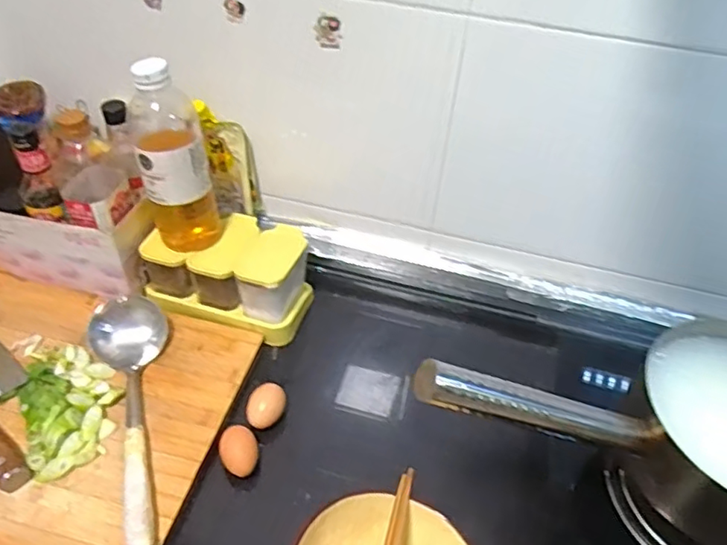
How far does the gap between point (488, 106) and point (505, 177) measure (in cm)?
10.3

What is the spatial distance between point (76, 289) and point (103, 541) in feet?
1.127

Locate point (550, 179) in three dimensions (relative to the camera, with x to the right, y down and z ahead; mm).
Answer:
(247, -122, 774)

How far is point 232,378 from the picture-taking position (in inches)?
27.74

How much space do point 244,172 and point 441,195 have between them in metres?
0.268

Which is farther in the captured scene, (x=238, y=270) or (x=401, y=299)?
(x=401, y=299)

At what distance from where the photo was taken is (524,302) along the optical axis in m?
0.805

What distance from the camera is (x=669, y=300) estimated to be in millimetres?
794

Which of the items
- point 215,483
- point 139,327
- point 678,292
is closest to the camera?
point 215,483

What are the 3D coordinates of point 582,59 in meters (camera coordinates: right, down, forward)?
(0.257, -0.250, 0.687)

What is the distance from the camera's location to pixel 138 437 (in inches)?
24.83

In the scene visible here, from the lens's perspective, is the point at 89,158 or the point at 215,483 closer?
the point at 215,483

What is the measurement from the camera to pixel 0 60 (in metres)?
0.815

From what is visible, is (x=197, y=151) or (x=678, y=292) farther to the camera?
(x=678, y=292)

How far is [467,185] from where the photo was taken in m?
0.766

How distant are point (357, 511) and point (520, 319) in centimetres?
37.1

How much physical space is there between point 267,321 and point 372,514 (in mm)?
289

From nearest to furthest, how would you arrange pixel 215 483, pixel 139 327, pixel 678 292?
pixel 215 483 → pixel 139 327 → pixel 678 292

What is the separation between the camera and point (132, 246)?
0.743 meters

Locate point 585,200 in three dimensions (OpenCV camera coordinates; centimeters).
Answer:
(29.5, -9.5, 77.9)

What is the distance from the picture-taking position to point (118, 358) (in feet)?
2.245

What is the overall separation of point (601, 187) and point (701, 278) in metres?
0.180

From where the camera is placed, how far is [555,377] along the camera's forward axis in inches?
28.16
